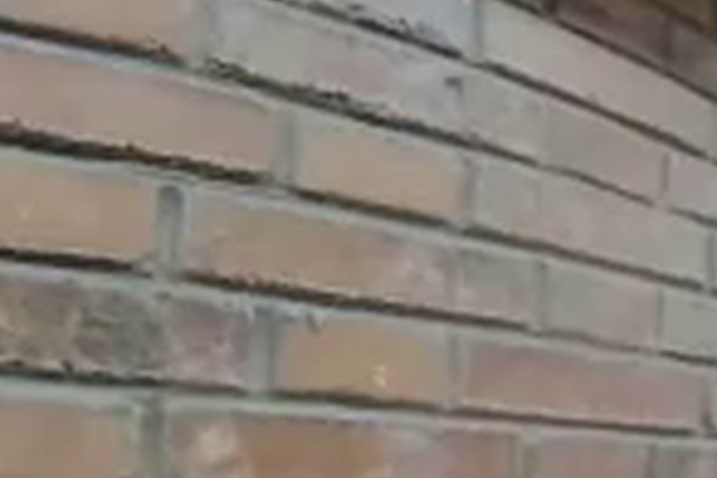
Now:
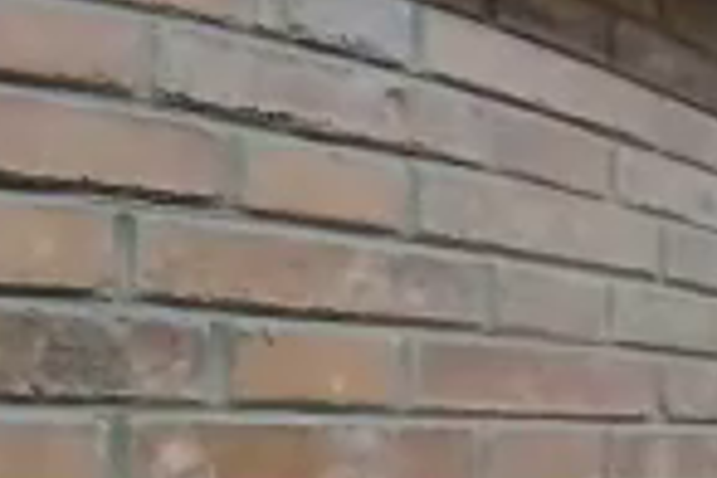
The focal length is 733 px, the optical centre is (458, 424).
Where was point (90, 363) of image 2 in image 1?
[126, 341]
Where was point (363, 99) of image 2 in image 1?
[420, 86]
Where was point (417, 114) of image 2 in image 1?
[474, 105]
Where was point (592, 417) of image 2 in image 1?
[636, 427]
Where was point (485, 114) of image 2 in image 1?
[541, 110]
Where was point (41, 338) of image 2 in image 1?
[76, 312]
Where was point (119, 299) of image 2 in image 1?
[160, 276]
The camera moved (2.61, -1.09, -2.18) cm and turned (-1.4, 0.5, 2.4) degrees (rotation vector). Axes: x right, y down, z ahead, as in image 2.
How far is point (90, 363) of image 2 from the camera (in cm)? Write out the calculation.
Same point in image 1: (126, 341)
Lens distortion: too large to triangulate
Depth ≈ 38.5 cm
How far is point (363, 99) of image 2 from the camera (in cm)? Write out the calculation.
Same point in image 1: (420, 86)
Lens distortion: too large to triangulate
Depth ≈ 46.7 cm
